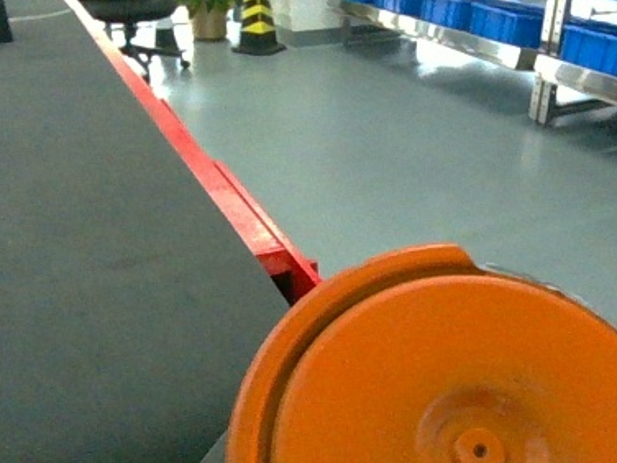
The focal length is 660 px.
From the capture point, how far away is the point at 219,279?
0.551 meters

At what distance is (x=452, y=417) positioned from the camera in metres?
0.064

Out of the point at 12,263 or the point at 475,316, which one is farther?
the point at 12,263

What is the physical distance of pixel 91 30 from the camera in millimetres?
1408

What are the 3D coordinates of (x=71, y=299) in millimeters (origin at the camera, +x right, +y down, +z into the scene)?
(-185, 54, 527)

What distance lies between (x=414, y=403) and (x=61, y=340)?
460mm

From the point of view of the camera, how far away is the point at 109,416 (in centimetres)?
42.0

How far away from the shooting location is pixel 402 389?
65mm

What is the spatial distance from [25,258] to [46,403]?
0.200 m

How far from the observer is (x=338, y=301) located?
0.069 metres

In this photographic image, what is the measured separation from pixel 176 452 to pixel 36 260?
249mm

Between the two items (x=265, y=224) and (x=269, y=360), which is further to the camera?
(x=265, y=224)

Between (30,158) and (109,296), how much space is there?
34.1 cm

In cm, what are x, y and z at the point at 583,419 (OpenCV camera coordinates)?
(2.7, 1.9, 6.3)

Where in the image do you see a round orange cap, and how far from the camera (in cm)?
(483, 457), 6.3 cm

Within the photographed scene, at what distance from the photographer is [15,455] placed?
394 millimetres

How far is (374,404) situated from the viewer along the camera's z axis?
0.065m

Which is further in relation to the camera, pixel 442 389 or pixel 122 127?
pixel 122 127
